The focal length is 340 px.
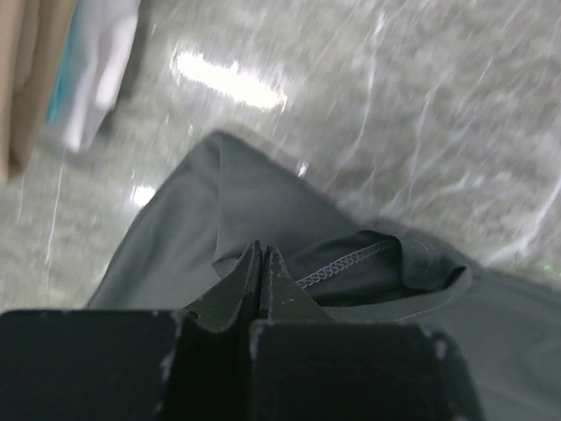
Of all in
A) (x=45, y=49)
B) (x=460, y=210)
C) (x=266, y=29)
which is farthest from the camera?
(x=460, y=210)

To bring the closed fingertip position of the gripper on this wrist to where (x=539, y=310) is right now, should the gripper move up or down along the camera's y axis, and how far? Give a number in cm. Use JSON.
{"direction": "down", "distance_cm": 4.5}

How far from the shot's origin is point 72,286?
23.2cm

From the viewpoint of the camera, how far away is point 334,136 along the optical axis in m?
0.199

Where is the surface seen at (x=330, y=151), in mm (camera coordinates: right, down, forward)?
(30, -36, 201)

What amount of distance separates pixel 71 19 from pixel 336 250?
0.182 metres

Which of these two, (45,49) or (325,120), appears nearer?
(45,49)

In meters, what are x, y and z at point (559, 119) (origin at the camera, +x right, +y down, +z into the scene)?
(0.158, -0.052, 0.191)

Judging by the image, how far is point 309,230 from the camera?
21.3 cm

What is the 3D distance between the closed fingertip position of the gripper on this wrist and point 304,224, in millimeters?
67

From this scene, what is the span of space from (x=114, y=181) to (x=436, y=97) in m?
0.196

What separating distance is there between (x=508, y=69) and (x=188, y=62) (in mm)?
177

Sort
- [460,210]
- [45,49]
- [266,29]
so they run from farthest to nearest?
[460,210]
[266,29]
[45,49]

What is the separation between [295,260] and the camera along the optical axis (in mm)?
216

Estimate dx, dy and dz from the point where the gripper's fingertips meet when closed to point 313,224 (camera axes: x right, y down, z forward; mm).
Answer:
(27, -11, 63)

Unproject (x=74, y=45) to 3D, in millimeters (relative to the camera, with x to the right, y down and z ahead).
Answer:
(-98, -80, 162)

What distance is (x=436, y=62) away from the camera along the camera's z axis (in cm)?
18.6

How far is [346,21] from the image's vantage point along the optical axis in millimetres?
183

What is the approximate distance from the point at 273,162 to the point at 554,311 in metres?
0.205

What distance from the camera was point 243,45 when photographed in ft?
0.618

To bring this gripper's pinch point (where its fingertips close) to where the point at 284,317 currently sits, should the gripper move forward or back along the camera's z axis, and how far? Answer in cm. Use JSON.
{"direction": "back", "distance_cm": 11.6}

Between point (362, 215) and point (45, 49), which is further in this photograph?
point (362, 215)

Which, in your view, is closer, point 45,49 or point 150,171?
point 45,49

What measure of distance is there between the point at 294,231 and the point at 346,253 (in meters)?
0.035

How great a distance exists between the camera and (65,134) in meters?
0.175

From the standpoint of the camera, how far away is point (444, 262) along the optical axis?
0.693ft
